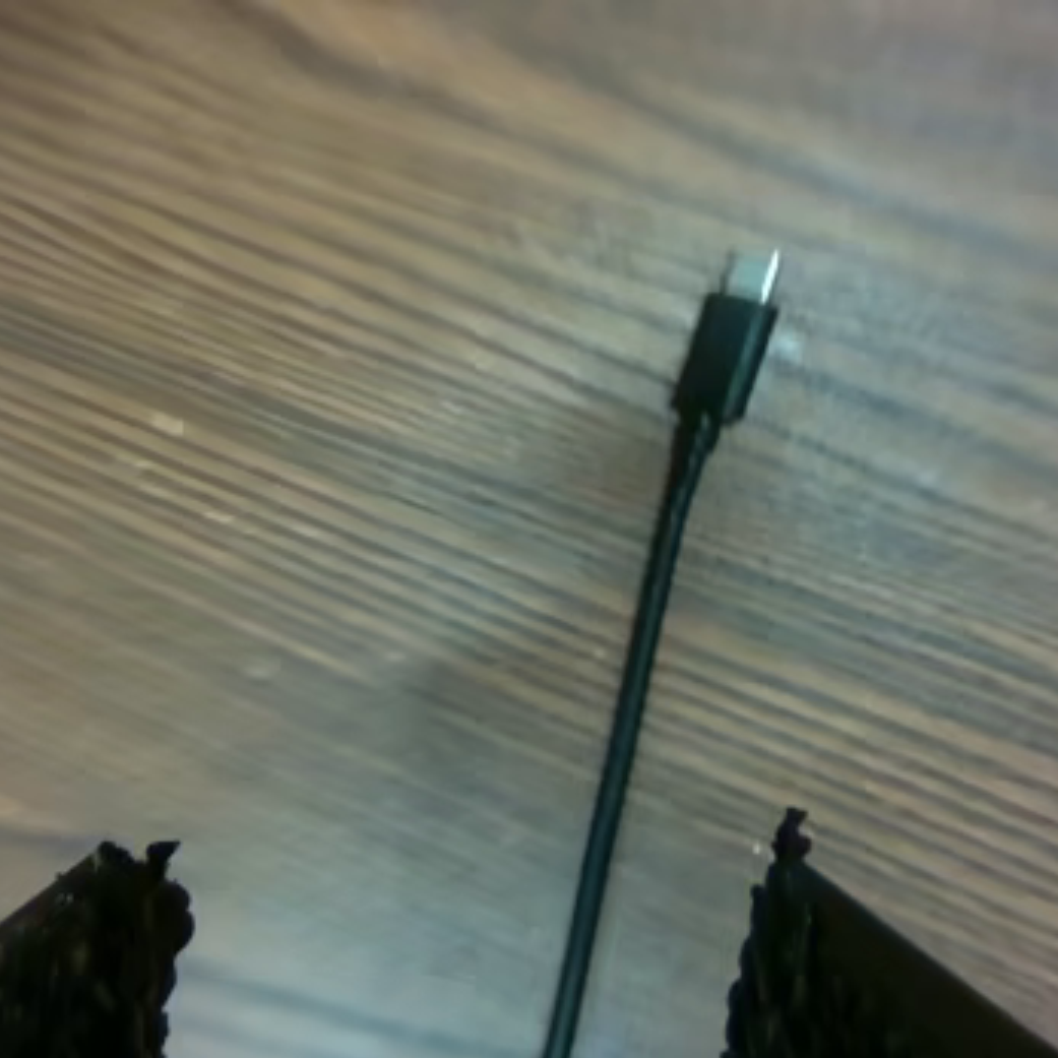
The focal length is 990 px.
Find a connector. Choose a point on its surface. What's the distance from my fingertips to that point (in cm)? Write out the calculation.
Where the fingertips would meet: at (464, 908), depth ≈ 9.5 cm
Connector: at (736, 315), depth ≈ 16.2 cm
Forward = object depth - fingertip depth = 16.2 - 9.5 = 6.7 cm
Right of the fingertips ≈ 4.4 cm
Down from the fingertips ≈ -7.2 cm
Straight-line distance = sqrt(forward^2 + right^2 + down^2) = sqrt(6.7^2 + 4.4^2 + (-7.2)^2) = 10.8 cm
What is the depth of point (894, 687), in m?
0.165
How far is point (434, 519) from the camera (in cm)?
17.8
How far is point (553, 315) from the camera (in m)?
0.172
